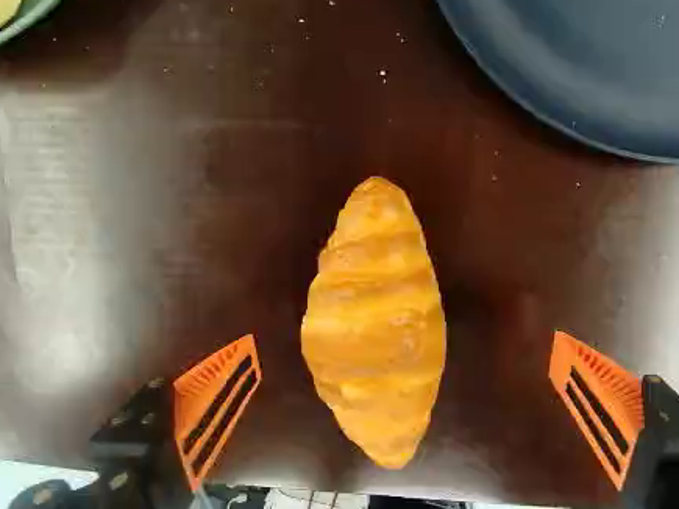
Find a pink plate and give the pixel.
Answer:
not in the image
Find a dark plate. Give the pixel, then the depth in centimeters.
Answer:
column 647, row 11, 15 centimeters
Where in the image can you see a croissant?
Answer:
column 375, row 323
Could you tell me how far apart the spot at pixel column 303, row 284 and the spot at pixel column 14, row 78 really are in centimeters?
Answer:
18 centimeters
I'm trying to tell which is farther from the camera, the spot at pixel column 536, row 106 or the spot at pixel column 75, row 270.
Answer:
the spot at pixel column 75, row 270
